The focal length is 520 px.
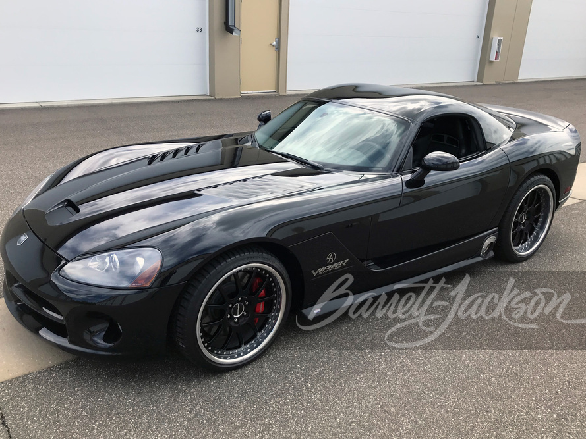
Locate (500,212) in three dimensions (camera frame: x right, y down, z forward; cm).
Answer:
(151, -5, 377)

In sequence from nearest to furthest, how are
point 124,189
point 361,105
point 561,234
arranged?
point 124,189 → point 361,105 → point 561,234

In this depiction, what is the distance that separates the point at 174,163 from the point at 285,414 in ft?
5.66

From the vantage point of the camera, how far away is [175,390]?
100.0 inches

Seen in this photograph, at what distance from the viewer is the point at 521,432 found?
240 centimetres

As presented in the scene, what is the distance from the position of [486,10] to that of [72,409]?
17.7 meters

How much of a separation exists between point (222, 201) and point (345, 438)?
129 cm

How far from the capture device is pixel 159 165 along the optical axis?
3313 mm

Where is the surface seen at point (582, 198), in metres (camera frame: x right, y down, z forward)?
(3.21, -0.23, 5.78)

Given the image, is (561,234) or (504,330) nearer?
(504,330)

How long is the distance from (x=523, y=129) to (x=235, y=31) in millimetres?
8624

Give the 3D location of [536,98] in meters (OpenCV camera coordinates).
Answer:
(6.61, -3.29, 14.09)

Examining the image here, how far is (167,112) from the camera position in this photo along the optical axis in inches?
391

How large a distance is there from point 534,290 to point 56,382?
3.13m

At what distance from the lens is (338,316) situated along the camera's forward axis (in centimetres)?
320

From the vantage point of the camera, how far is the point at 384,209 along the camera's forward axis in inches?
119

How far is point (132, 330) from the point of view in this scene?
236 centimetres

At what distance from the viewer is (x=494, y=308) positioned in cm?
347

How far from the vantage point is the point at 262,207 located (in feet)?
8.74

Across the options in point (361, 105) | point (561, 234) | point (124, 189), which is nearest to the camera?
point (124, 189)

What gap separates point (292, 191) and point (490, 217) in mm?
1652

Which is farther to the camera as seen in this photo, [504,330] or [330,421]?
[504,330]

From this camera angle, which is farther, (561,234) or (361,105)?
(561,234)
